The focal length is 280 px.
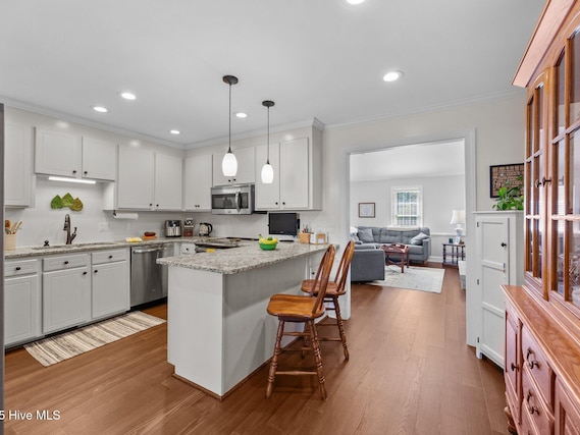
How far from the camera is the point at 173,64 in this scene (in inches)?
89.3

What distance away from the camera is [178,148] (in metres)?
4.79

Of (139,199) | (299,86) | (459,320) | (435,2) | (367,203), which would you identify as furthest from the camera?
(367,203)

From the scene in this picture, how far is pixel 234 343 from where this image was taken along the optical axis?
2.10 m

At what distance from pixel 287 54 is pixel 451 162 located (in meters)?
5.50

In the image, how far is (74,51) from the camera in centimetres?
210

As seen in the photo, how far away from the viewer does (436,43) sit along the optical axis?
1950 mm

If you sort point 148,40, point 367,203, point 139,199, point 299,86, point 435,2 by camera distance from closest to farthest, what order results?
point 435,2 → point 148,40 → point 299,86 → point 139,199 → point 367,203

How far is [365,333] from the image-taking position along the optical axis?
3.07m

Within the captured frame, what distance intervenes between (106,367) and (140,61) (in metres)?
2.50

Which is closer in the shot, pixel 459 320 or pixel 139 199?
pixel 459 320

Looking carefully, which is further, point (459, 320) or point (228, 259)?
point (459, 320)

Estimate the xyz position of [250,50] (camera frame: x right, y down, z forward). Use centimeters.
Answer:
(-29, -121, 206)

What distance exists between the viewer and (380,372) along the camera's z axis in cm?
230

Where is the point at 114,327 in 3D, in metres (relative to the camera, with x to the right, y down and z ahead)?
(-1.98, 1.24, 3.25)

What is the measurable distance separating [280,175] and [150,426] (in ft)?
9.33

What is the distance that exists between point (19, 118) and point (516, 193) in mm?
4916

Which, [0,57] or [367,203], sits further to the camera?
[367,203]

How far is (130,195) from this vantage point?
160 inches

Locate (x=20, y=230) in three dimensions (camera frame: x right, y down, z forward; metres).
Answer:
(-3.02, 0.15, 3.24)

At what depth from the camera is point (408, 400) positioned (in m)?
1.95

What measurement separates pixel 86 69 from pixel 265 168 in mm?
1712

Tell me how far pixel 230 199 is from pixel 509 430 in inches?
146
